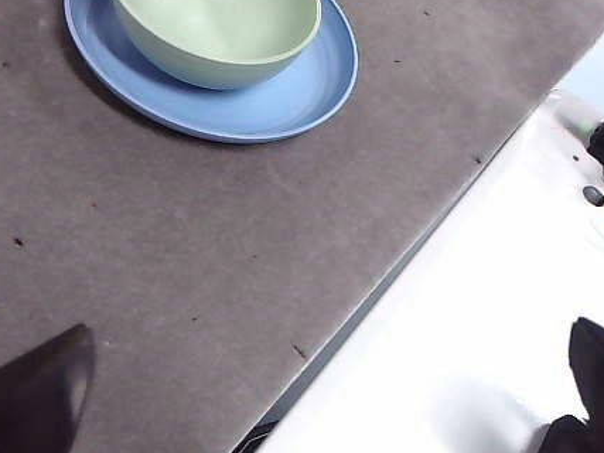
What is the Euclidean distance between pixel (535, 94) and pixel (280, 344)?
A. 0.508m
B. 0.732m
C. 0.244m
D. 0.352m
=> D
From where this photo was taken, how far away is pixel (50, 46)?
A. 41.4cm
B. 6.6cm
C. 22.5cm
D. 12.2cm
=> A
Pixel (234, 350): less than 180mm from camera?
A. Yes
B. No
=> B
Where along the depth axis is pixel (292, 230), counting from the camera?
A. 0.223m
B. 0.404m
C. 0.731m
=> B
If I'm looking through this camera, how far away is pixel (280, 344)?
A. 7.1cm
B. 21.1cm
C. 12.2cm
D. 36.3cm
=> D
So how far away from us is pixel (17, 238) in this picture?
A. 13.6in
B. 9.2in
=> A
